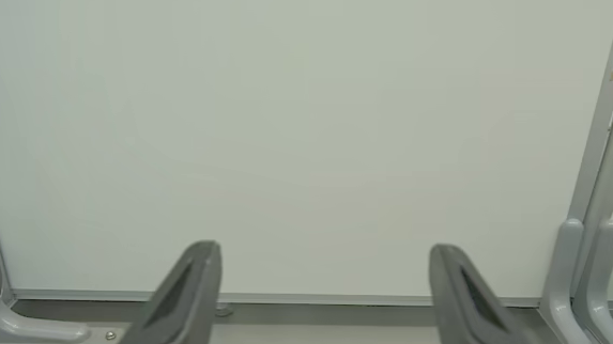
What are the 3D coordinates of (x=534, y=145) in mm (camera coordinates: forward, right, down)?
(827, 357, -41)

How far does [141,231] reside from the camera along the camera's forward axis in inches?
33.74

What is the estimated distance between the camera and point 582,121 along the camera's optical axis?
32.13 inches

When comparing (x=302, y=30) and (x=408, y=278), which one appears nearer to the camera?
(x=302, y=30)

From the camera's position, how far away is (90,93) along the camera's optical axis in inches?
30.64

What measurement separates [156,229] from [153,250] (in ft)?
0.13

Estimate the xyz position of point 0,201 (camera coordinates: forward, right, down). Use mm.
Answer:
(831, -487, 46)

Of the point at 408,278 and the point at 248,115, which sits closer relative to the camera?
the point at 248,115

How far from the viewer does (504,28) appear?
0.77 m

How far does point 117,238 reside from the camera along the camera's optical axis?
860 mm

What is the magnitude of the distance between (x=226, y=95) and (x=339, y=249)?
31.2 cm

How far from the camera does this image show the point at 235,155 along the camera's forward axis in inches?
32.23

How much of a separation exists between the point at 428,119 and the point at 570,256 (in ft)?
1.16

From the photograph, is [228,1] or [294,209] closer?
[228,1]

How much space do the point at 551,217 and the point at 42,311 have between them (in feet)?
2.96

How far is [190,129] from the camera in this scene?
0.80 meters

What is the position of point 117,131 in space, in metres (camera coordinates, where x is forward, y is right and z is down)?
(0.800, -0.284, -0.060)

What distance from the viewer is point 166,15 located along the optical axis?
74.7cm

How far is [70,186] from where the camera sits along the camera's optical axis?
2.708 ft

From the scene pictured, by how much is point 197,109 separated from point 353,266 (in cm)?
36.4

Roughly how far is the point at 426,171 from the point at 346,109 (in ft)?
0.54
